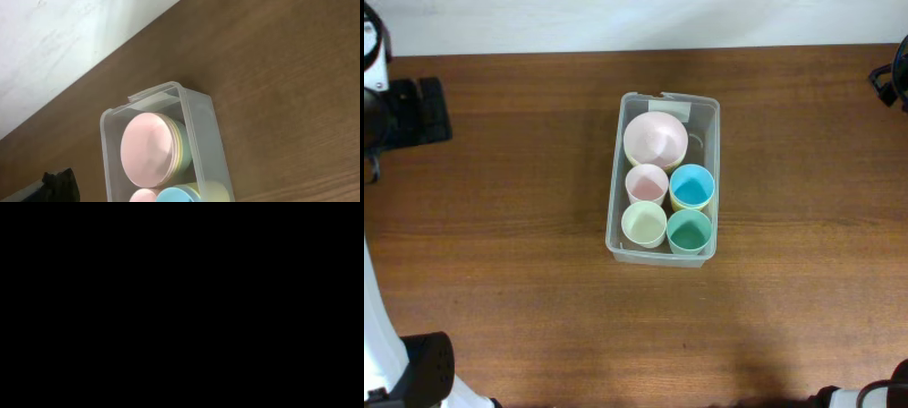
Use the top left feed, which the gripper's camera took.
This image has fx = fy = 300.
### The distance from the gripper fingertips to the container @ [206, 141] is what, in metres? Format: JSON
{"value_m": 0.356}

